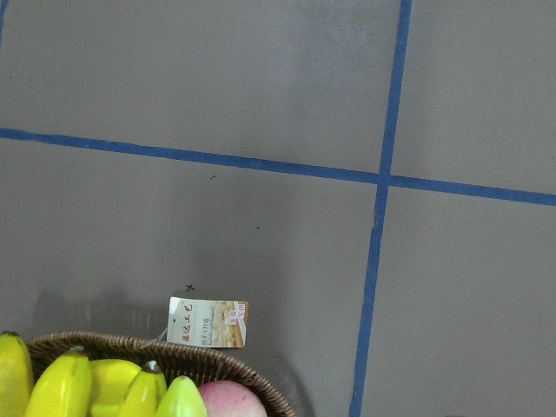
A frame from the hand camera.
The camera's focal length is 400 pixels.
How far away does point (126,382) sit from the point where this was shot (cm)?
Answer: 32.6 cm
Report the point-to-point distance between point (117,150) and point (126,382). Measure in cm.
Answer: 21.2 cm
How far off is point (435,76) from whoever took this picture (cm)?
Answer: 37.5 cm
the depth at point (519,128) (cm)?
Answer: 36.7 cm
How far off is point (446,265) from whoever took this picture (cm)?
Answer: 36.6 cm
